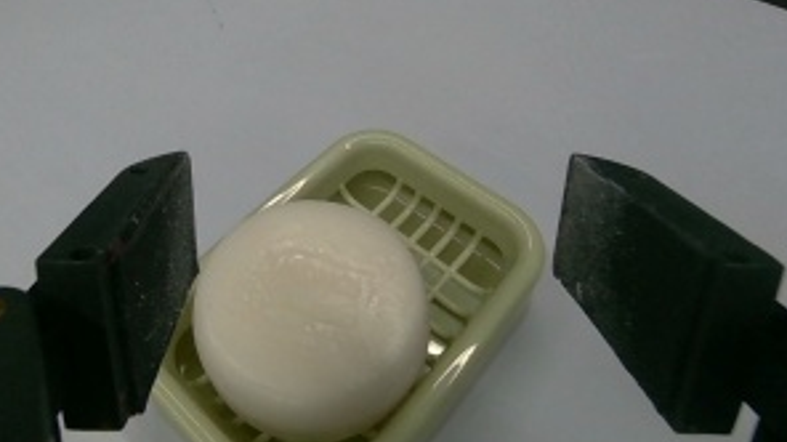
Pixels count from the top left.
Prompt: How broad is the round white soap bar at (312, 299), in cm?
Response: Roughly 6.2 cm.

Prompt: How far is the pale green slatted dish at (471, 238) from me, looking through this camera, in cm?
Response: Estimated at 20.5 cm.

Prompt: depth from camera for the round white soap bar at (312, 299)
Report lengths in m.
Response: 0.154 m or so.

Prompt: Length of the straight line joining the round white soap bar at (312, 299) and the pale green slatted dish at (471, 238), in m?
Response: The distance is about 0.076 m.

